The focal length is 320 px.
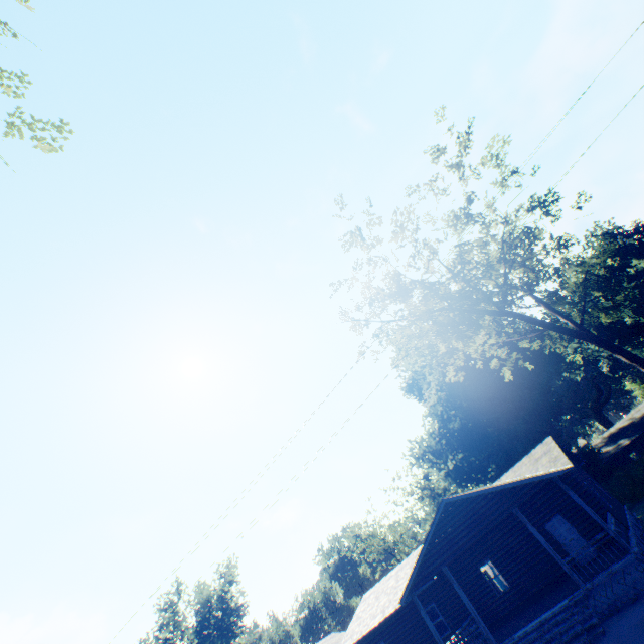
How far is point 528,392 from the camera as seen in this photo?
137 feet

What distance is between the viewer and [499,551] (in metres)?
19.7

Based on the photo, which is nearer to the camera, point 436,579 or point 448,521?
point 448,521

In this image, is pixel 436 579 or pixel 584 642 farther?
pixel 436 579

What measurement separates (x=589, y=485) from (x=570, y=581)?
258 inches

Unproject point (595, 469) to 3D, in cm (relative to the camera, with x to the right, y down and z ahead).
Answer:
(2959, 1597, 3488)

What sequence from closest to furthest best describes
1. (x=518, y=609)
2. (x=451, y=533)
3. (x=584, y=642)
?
1. (x=584, y=642)
2. (x=451, y=533)
3. (x=518, y=609)

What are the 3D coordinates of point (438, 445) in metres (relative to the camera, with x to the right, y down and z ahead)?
(13.90, 14.74, 38.50)

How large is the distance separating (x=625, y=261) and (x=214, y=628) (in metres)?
101

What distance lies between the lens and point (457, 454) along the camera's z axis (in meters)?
40.2

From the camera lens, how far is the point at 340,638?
115ft

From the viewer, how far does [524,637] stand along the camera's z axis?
14445 millimetres

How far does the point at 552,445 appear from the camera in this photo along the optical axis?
2192cm

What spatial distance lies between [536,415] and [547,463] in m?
17.3

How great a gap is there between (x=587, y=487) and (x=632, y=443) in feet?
99.2

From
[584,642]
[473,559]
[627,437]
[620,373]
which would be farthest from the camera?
[620,373]

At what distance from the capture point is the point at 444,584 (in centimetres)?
2108

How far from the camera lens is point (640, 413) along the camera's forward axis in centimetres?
4138

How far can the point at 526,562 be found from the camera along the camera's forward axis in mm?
18797

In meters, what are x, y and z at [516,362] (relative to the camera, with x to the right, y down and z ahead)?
(25.87, 5.41, 42.78)

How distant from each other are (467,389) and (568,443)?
45.9 feet

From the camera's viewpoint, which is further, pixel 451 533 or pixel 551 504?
pixel 551 504

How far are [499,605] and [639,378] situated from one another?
87465 mm
